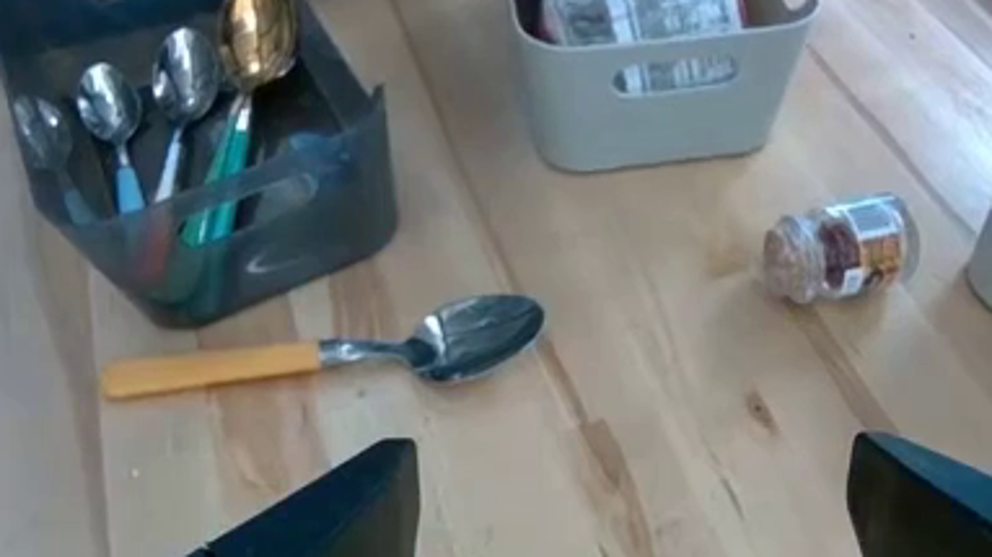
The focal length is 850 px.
Considering the small jar at (840, 252) and the yellowish handle at (143, 374), the one nearest the gripper tips turns out to be the small jar.
The side of the gripper that the yellow-handled spoon at (477, 330) is on is the left.
Counting only the direction the gripper points, the yellow-handled spoon at (477, 330) is ahead of the jaw tips by 238 millimetres.
